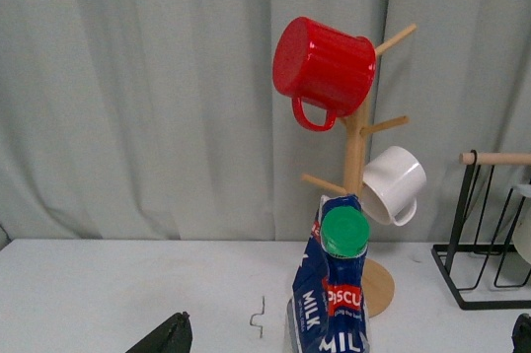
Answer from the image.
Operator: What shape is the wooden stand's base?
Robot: Round and flat
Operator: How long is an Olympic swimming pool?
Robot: An Olympic swimming pool is 50 metres long.
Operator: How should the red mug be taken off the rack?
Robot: Lift it gently off its peg
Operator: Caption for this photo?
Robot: A milk carton stands in front of a wooden mug tree holding a red mug and a white mug.
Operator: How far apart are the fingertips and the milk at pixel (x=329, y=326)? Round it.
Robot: I estimate 16 cm.
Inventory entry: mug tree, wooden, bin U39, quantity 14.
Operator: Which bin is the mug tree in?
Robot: The mug tree is in bin U39.
